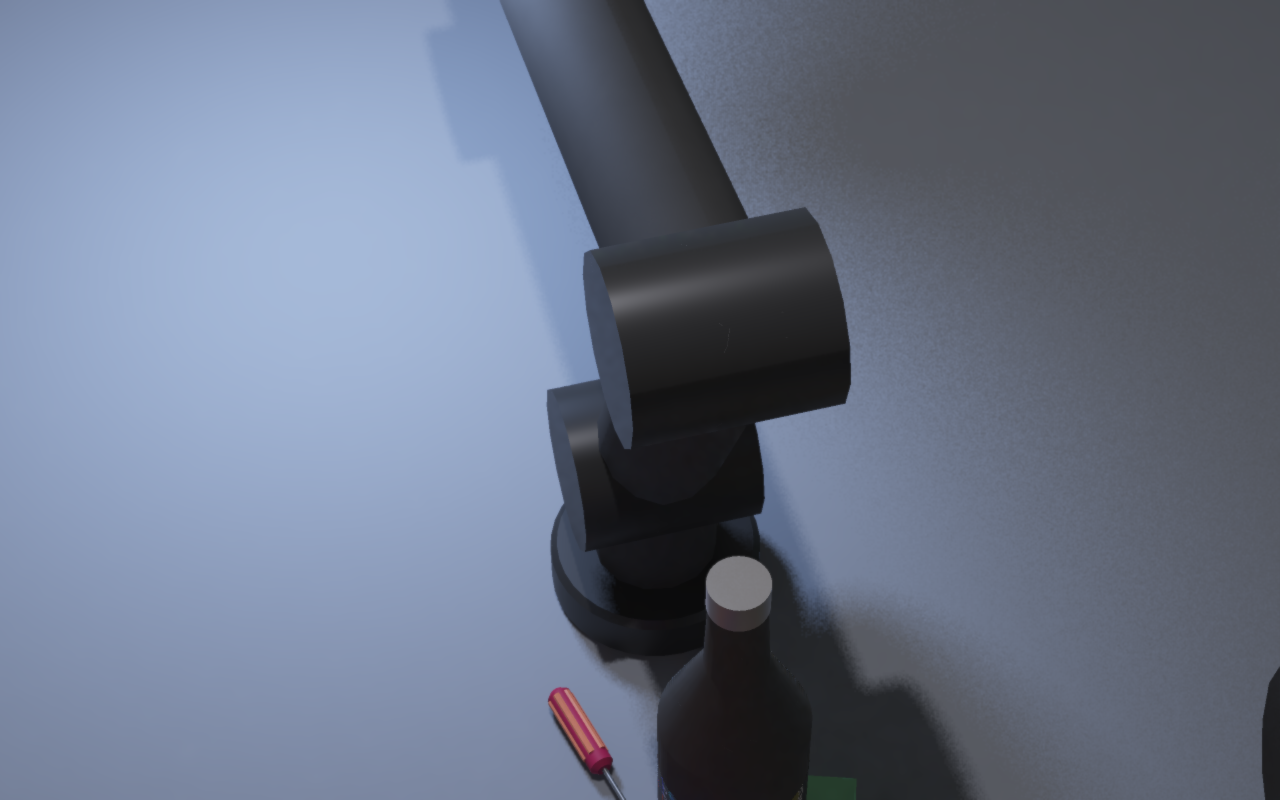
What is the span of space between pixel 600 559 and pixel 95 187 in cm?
48.6

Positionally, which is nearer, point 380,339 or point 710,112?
point 380,339

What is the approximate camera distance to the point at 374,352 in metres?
1.64

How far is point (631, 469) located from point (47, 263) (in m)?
0.53

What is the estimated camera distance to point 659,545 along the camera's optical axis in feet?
4.73

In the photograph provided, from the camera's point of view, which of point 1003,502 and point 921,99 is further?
point 921,99

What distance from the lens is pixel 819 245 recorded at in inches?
45.04

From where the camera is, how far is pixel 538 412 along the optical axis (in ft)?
5.26

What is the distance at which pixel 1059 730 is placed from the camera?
1.45 m

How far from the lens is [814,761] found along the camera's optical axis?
1444 millimetres

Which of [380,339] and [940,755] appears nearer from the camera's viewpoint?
[940,755]

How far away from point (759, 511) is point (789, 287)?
1.030 feet

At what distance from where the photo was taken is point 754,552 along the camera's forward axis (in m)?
1.49

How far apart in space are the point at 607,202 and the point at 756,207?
0.51 metres

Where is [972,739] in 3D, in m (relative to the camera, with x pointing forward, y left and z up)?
(1.451, -0.189, -0.193)

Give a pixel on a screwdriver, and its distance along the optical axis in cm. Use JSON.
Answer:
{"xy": [582, 734], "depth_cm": 143.8}

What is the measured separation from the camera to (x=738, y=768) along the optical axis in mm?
1218

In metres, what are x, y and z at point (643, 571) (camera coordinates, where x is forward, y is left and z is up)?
(1.463, -0.002, -0.098)
